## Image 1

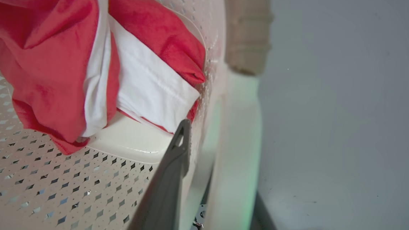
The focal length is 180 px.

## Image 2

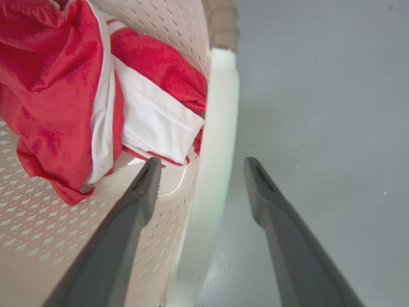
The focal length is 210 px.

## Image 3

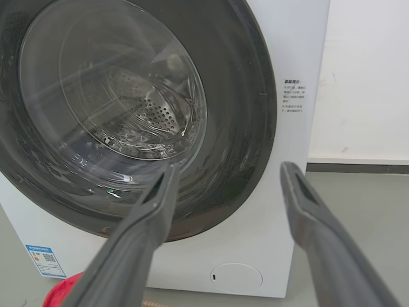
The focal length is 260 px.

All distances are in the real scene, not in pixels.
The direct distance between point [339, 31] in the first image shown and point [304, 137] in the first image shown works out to 27.2 centimeters.
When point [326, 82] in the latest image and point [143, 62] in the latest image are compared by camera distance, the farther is point [326, 82] in the latest image.
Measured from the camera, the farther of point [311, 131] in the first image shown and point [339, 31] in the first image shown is point [311, 131] in the first image shown.
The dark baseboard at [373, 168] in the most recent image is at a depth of 99.7 centimeters.
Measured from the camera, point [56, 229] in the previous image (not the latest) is 20.8 centimeters away.
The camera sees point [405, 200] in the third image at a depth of 84.1 centimeters.
